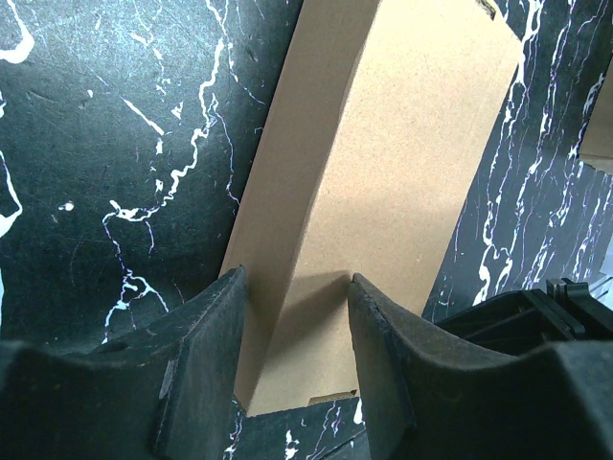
Q: Report fingertip-to-box seen at (393, 88) range. [inches]
A: Estimated at 3.1 in.
